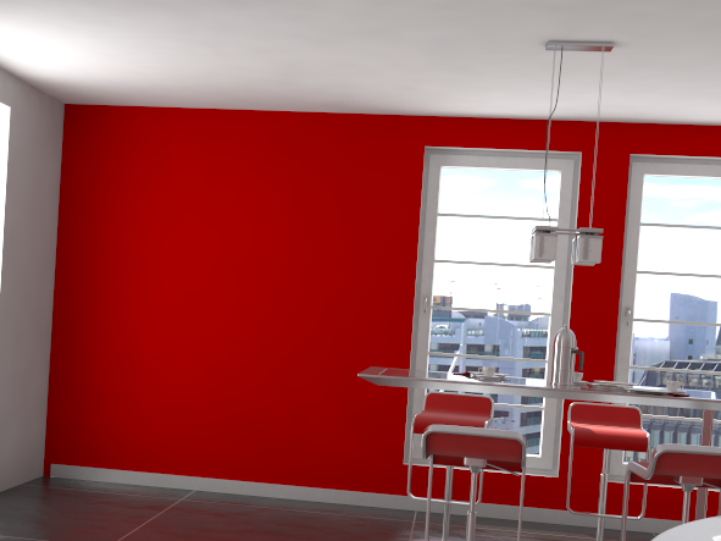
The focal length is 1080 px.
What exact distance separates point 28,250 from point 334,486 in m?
2.55

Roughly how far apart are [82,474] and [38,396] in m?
0.63

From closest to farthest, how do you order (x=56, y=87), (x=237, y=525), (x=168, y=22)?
(x=168, y=22) < (x=237, y=525) < (x=56, y=87)

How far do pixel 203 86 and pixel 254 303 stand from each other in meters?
1.51

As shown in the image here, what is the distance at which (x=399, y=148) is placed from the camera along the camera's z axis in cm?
726

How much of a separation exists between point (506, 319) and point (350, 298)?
1.04m

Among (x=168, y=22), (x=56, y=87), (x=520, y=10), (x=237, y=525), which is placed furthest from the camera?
(x=56, y=87)

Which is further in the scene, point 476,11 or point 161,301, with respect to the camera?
point 161,301

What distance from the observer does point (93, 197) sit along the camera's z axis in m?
7.42

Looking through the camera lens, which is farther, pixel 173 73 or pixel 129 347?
pixel 129 347

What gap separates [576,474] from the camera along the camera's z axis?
7.06 m

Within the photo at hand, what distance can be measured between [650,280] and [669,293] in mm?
143

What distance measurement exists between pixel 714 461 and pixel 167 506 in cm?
359

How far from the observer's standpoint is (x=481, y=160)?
288 inches

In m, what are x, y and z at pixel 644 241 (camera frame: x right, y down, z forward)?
(1.83, -0.18, 7.22)

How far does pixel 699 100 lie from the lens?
251 inches

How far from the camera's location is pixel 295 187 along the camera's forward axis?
287 inches

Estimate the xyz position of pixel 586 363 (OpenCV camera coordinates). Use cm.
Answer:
(145, 60, 709)

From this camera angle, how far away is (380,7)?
15.8 ft

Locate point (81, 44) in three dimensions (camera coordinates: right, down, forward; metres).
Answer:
(-1.48, -1.20, 5.72)

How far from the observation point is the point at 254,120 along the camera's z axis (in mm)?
7349

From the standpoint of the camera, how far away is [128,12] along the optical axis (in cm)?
506
